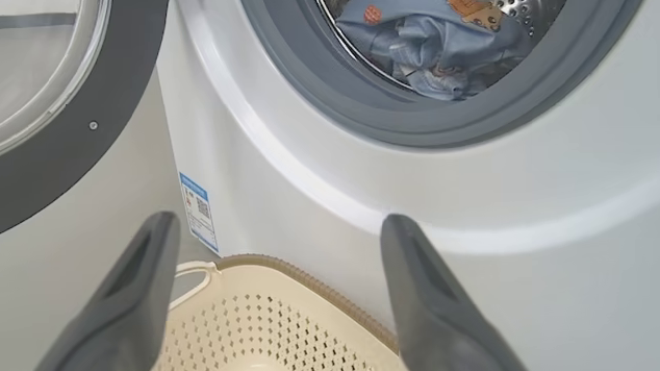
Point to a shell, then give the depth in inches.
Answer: no shell in this image
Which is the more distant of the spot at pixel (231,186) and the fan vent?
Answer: not found
Where in the image do you see the blue label, and how far from the camera (in inches)?
Answer: (198,208), 28 in
Checking: how far is the spot at pixel (16,83) from my camera right now in inches? Just the number.
Answer: 17
Compute the depth of the spot at pixel (200,329) in camera coordinates. [inches] Just the number.
Answer: 22
